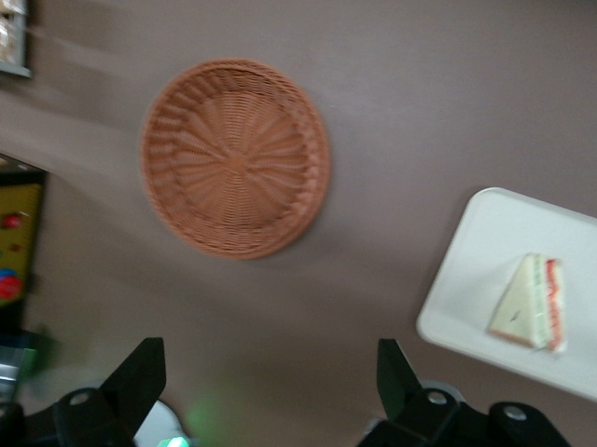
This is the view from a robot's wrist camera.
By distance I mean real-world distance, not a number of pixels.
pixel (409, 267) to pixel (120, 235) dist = 0.506 m.
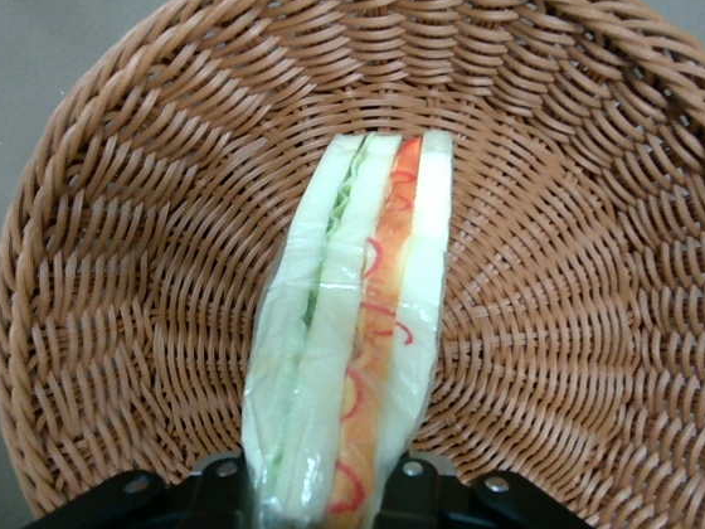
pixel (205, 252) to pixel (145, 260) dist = 0.026 m.
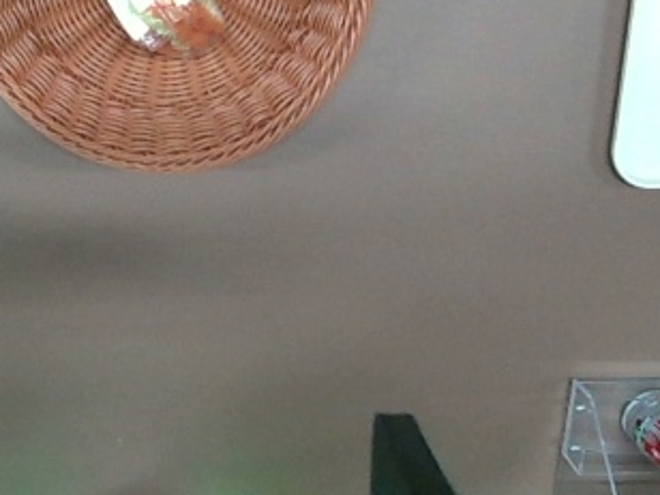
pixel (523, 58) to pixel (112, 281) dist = 0.377 m.
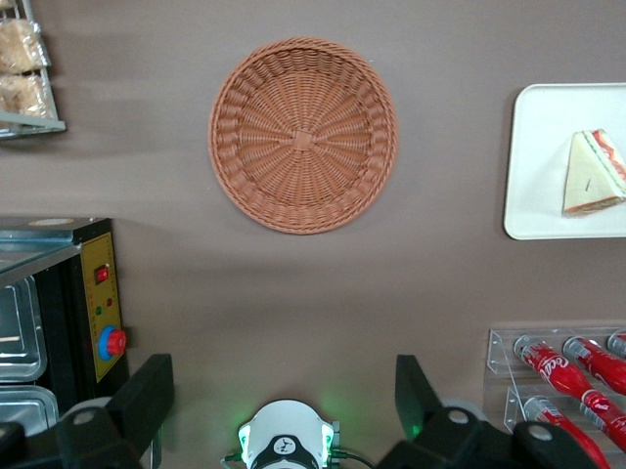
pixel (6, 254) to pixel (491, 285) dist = 0.766 m.
